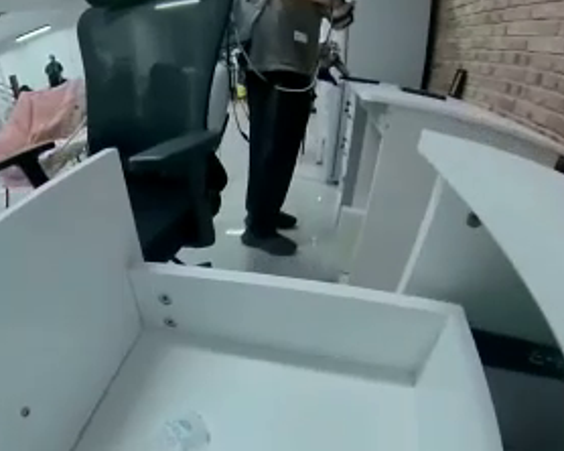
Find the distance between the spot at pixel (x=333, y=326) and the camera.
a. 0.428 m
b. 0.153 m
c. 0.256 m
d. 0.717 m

c. 0.256 m

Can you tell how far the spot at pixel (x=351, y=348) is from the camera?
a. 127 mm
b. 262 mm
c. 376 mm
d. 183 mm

b. 262 mm

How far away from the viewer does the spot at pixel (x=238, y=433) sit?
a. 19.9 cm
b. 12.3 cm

a. 19.9 cm

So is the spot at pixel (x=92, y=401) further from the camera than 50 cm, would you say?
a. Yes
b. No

b. No

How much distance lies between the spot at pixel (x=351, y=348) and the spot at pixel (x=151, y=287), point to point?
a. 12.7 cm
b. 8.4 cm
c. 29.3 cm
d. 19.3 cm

d. 19.3 cm

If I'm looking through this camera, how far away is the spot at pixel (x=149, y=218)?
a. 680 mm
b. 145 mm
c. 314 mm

a. 680 mm

